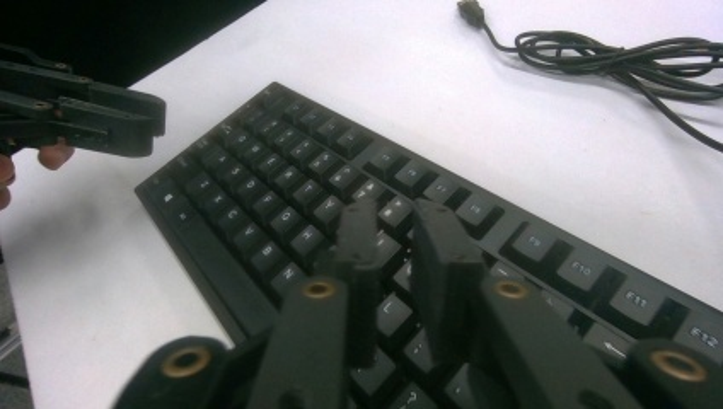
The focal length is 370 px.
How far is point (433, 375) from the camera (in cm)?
12.9
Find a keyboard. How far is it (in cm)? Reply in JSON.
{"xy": [244, 200], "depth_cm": 20.9}
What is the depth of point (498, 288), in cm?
6.9
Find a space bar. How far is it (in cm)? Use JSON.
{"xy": [251, 311], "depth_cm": 16.6}
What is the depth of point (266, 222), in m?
0.20
